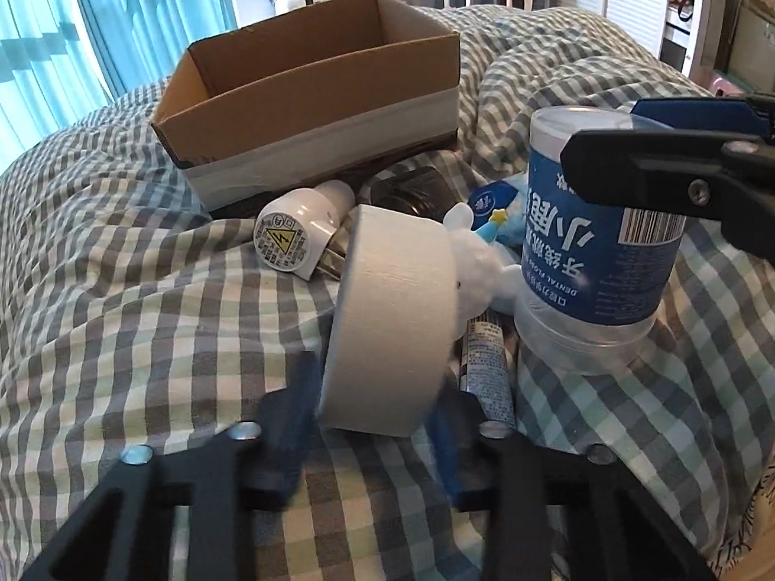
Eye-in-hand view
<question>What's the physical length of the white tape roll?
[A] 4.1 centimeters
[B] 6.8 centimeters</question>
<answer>[B] 6.8 centimeters</answer>
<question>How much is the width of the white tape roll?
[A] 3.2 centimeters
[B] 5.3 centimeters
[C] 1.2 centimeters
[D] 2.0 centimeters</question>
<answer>[A] 3.2 centimeters</answer>
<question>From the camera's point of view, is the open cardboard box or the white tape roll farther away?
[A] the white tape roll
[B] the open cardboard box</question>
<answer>[B] the open cardboard box</answer>
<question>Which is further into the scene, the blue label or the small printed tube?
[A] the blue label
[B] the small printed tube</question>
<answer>[B] the small printed tube</answer>
